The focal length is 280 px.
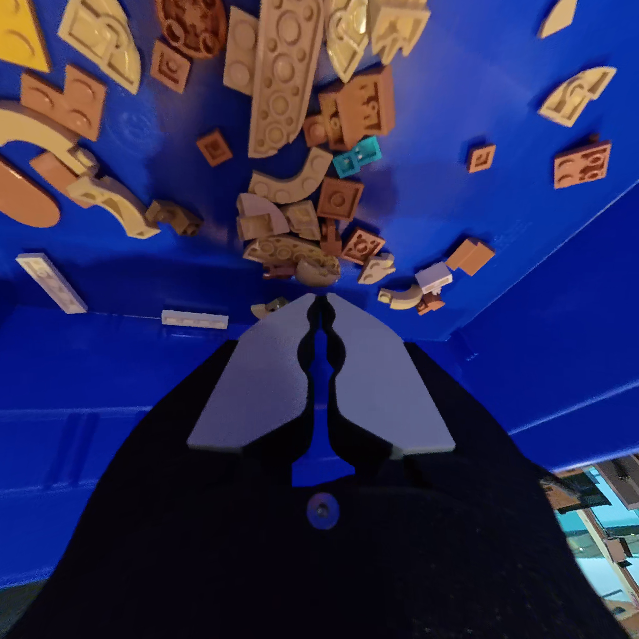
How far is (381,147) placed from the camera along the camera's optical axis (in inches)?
3.97

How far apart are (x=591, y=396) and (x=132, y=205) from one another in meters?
0.22

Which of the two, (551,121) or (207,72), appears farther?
(551,121)

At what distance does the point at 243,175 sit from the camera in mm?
101

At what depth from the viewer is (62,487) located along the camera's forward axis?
103 millimetres

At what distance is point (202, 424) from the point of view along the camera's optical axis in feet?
0.23

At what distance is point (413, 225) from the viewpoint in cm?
13.1

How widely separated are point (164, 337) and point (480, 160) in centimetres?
16.4

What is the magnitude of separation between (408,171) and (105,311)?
0.504ft

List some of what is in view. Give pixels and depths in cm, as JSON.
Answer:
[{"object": "blue bin", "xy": [531, 307], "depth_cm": 17.0}]

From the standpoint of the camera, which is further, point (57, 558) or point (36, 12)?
point (57, 558)

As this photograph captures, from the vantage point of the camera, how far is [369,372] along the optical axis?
8.4 centimetres

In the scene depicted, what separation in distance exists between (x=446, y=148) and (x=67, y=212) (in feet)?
0.46

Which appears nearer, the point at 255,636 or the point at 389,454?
the point at 255,636

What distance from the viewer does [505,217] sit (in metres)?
0.14

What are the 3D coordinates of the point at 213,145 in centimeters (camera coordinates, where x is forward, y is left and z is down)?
(9.0, 3.4, -5.6)

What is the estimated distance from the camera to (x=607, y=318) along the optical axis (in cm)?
13.9

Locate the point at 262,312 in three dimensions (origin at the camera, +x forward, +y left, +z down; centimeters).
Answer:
(15.6, 3.1, -0.4)
